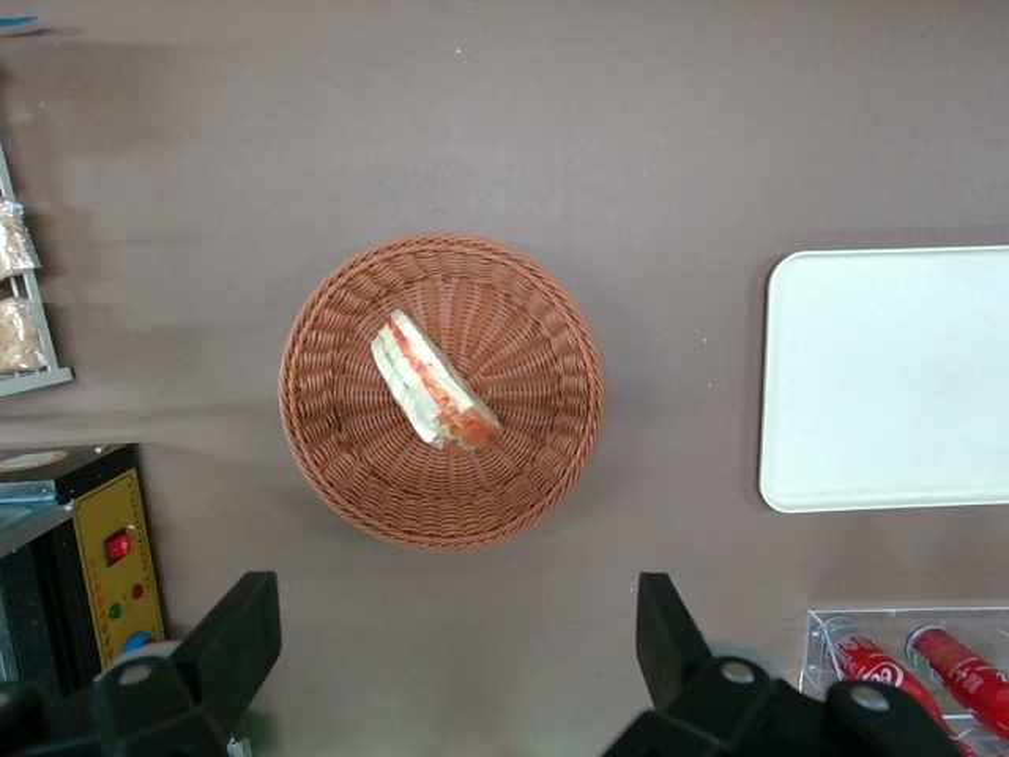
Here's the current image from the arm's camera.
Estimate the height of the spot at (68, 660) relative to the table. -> Relative to the table, the height of the spot at (68, 660) is 13 cm.
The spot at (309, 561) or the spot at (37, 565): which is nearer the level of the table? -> The one that's lower is the spot at (309, 561).
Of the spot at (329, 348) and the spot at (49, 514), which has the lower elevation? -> The one that's lower is the spot at (329, 348).
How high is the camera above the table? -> The lens's height over the table is 60 cm.
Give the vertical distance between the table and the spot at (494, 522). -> Relative to the table, the height of the spot at (494, 522) is 5 cm.
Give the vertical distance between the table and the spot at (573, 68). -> The spot at (573, 68) is 0 cm above the table.
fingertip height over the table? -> The fingertips are 44 cm off the table.
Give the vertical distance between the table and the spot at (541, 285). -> Relative to the table, the height of the spot at (541, 285) is 5 cm.
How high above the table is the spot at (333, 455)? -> Relative to the table, the height of the spot at (333, 455) is 3 cm.
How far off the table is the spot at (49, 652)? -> Measured up from the table, the spot at (49, 652) is at 14 cm.
